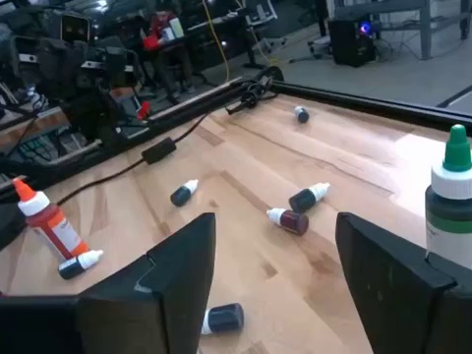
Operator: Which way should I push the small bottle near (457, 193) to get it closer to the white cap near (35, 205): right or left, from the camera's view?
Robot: Left
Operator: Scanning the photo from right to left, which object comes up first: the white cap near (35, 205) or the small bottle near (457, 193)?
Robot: The small bottle
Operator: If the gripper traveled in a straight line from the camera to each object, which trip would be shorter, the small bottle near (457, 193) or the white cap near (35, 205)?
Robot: The small bottle
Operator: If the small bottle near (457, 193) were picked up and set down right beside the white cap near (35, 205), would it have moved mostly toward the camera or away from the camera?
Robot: Away from the camera
